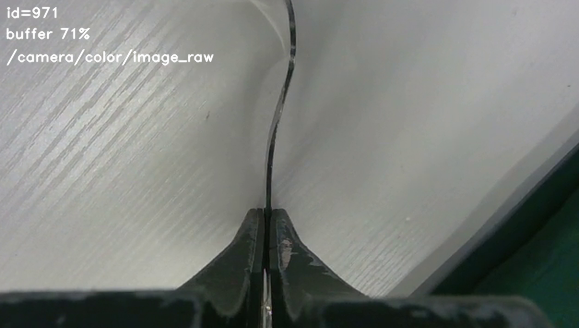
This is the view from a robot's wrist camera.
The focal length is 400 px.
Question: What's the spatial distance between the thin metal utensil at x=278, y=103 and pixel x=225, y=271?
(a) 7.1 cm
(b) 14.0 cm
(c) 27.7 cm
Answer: a

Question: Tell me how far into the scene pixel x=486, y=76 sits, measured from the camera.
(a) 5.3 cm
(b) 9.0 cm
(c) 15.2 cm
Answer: c

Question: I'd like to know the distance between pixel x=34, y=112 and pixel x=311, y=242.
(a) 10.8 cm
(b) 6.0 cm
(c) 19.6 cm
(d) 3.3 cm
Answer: a

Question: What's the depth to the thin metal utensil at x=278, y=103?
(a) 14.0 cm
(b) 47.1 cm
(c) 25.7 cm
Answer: a

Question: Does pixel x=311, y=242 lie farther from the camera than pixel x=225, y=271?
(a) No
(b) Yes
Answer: b

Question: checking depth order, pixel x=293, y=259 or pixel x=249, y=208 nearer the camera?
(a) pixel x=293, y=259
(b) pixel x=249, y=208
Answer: a

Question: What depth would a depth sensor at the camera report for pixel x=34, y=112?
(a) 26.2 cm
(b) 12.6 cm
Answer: b

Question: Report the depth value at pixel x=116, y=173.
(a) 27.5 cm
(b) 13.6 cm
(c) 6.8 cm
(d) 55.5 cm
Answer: b

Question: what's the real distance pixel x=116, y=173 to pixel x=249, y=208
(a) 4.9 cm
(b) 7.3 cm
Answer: a

